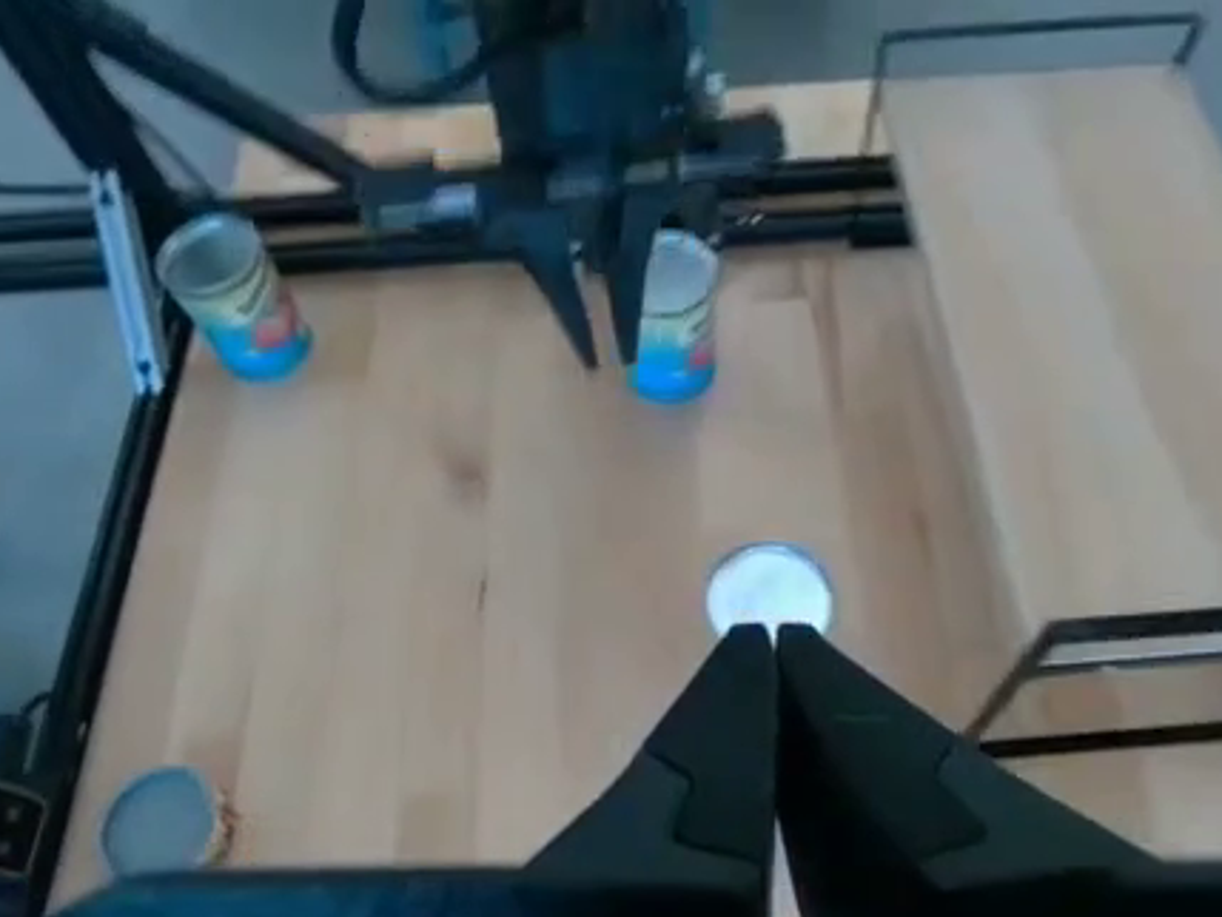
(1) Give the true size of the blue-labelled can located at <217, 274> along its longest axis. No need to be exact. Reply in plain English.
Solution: Looks like 4 in.
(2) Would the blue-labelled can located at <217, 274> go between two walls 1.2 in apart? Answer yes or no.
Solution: no
